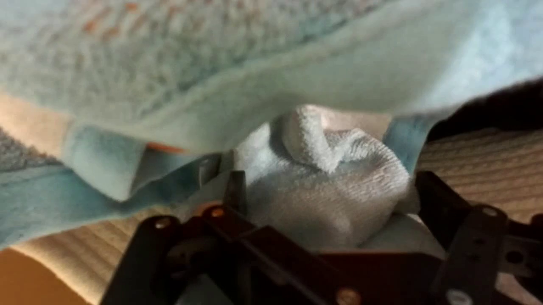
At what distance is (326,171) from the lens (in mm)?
146

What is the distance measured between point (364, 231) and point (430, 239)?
1.10 inches

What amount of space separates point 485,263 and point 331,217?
0.204 ft

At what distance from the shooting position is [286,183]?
146 mm

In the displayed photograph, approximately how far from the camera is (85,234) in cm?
15.3

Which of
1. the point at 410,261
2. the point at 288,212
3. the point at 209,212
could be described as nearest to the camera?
the point at 410,261

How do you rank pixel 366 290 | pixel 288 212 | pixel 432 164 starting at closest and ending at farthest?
pixel 366 290 → pixel 288 212 → pixel 432 164

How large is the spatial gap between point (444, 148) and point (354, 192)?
0.12 m

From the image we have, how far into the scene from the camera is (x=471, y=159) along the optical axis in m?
0.21

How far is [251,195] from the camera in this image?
5.77 inches

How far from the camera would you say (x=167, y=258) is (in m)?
0.09

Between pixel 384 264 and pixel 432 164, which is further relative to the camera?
pixel 432 164

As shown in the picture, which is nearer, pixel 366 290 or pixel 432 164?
pixel 366 290

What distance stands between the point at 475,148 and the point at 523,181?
41 millimetres

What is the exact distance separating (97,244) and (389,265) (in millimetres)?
136

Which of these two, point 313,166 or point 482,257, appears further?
point 313,166

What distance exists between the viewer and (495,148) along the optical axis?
0.20 metres

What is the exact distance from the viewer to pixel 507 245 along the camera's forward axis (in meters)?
0.11

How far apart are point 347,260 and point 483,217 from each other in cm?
5.8

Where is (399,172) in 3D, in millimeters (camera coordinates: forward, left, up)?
(144, -58, -9)

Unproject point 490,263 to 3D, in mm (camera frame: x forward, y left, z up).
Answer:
(83, -58, -30)

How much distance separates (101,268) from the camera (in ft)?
0.49

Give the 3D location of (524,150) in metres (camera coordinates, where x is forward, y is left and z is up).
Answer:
(0.192, -0.155, 0.002)
